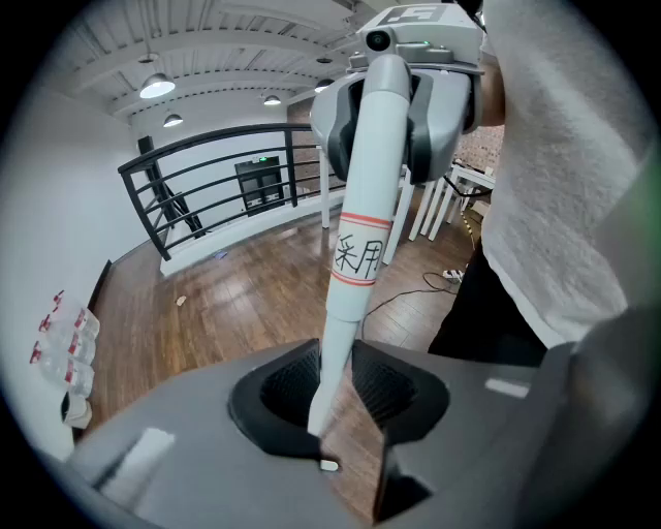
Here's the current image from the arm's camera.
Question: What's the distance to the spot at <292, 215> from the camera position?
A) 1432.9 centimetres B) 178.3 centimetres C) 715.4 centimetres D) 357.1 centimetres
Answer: B

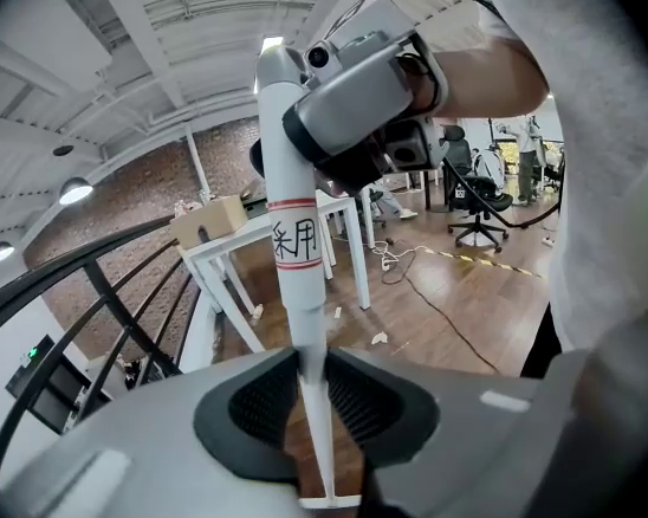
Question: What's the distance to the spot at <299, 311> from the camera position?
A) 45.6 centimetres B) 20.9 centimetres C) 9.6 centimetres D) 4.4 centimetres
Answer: C

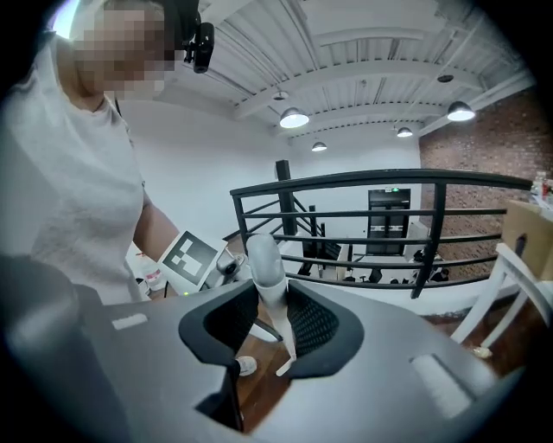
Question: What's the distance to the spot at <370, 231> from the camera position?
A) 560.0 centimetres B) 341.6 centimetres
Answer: A

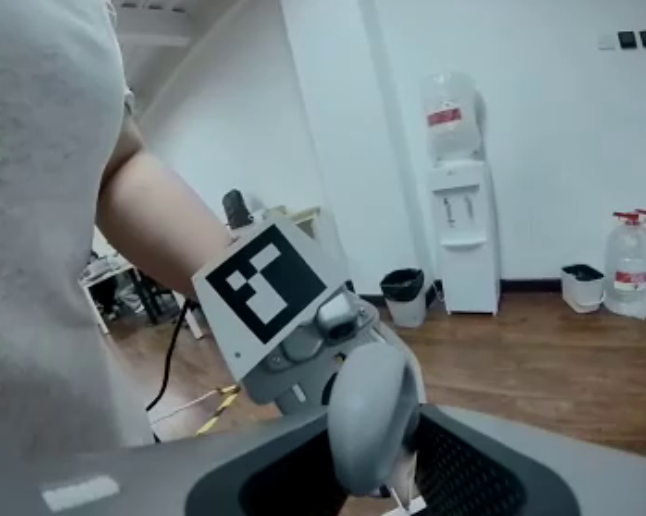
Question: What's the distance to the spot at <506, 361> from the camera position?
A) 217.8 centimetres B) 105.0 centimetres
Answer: B

